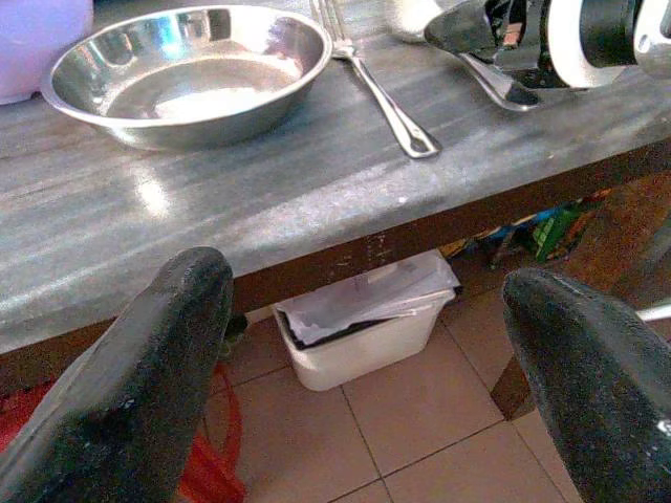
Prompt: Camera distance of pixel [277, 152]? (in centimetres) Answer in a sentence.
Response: The range from the camera to pixel [277, 152] is 21.5 centimetres.

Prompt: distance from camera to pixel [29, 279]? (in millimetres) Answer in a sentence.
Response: The camera is separated from pixel [29, 279] by 166 millimetres.

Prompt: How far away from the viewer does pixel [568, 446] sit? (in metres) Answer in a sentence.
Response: From the viewpoint of this photo, pixel [568, 446] is 0.075 metres away.

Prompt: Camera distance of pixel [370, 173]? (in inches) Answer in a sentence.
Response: The camera sees pixel [370, 173] at a depth of 8.0 inches.

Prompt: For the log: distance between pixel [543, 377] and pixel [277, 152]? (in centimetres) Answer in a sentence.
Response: Pixel [543, 377] and pixel [277, 152] are 16.8 centimetres apart.

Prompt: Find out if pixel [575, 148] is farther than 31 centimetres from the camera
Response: no

